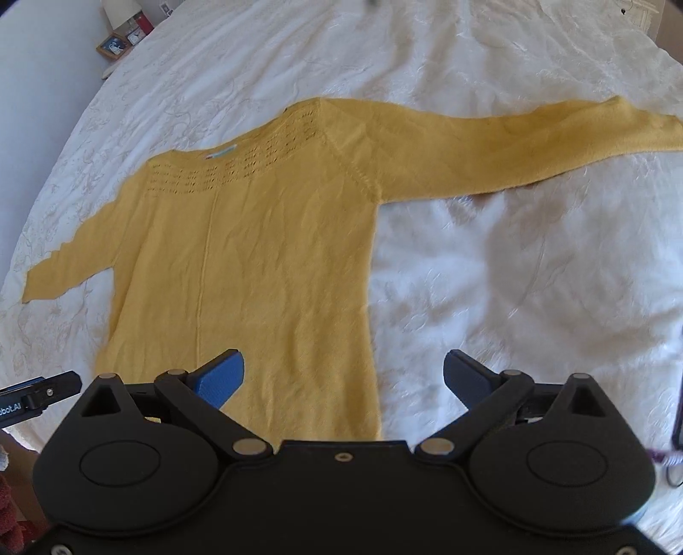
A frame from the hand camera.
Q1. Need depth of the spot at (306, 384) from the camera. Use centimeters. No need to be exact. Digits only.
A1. 27

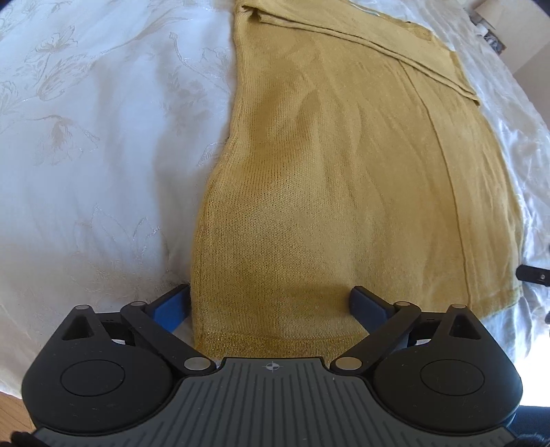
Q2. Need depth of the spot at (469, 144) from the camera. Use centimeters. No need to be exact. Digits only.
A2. 23

